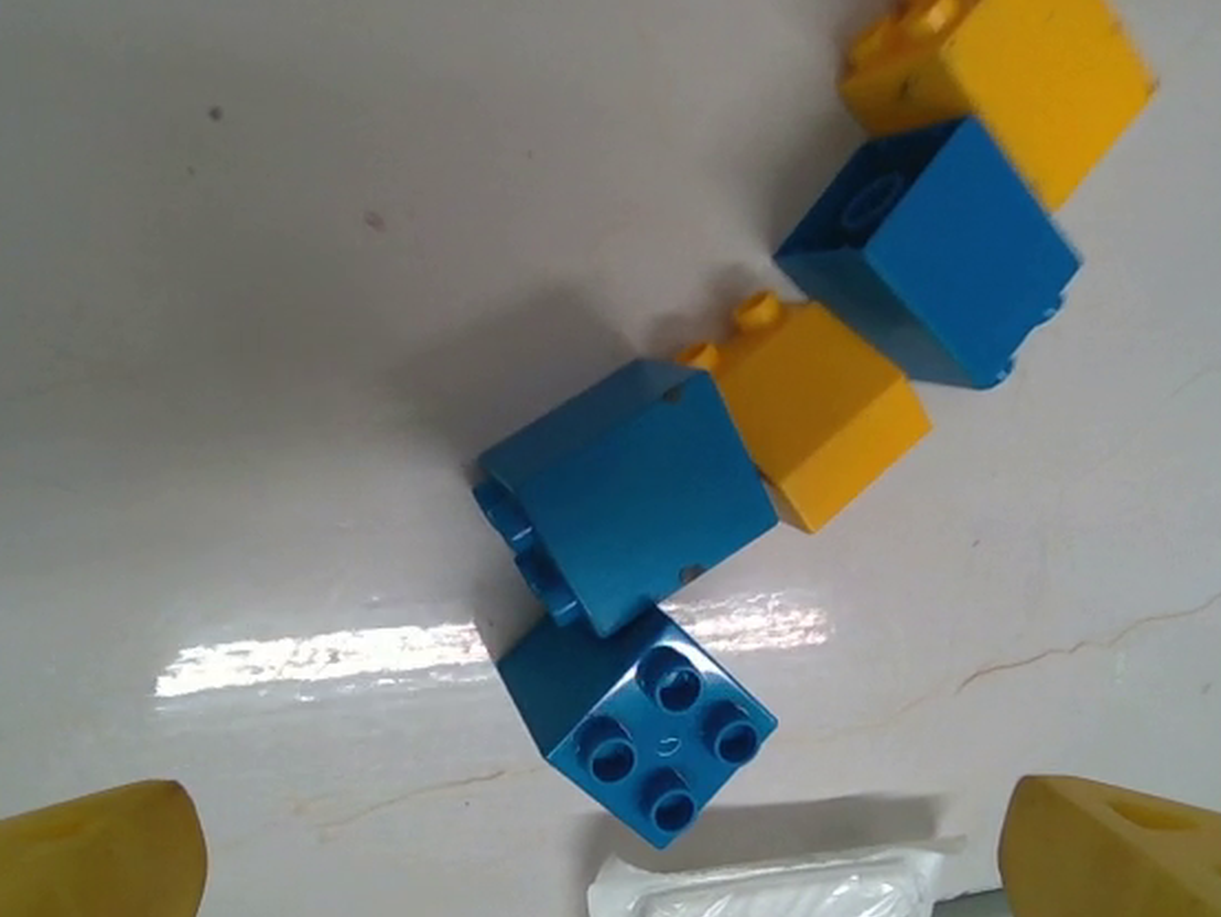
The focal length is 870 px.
[request] Passing an item from the spot of the small blue brick at [635, 713] to the spot of the yellow brick at [827, 413], which image direction does it move: right or left?
A. right B. left
[reply] A
[request] If I tell a helper to swap the small blue brick at [635, 713] with the yellow brick at [827, 413], in which direction would they carry the small blue brick at [635, 713] across the image, left or right?
A. left B. right
[reply] B
[request] Counting pixel rows from the top of the image, which of the small blue brick at [635, 713] or the blue plastic brick at [928, 247] has the lower row index?
A. the blue plastic brick B. the small blue brick
[reply] A
[request] If the image is covered over from the top downward, is the blue plastic brick at [928, 247] hidden before the small blue brick at [635, 713]?
A. no B. yes
[reply] B
